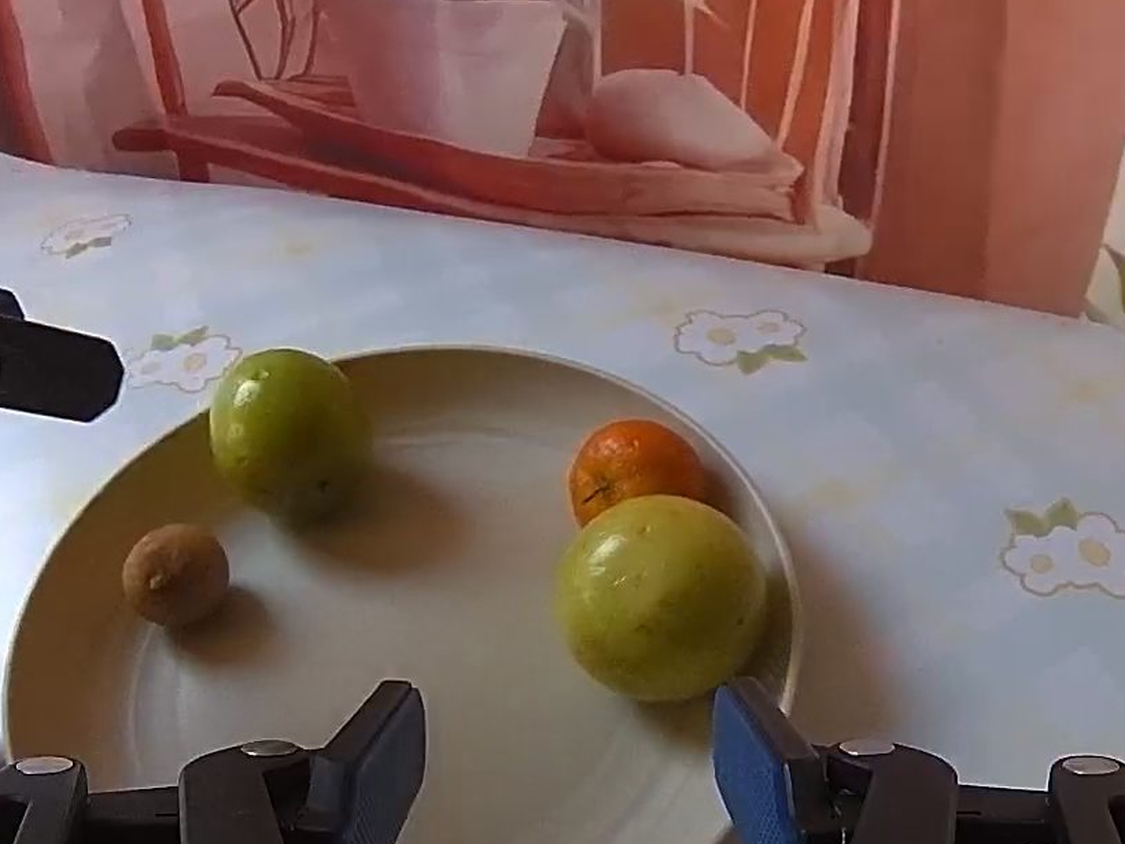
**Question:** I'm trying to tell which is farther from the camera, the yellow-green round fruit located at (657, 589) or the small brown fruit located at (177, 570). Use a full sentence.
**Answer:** Of the yellow-green round fruit located at (657, 589) and the small brown fruit located at (177, 570), the more remote from the camera is the small brown fruit.

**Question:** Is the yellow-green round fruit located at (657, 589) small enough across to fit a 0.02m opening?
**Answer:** Nope.

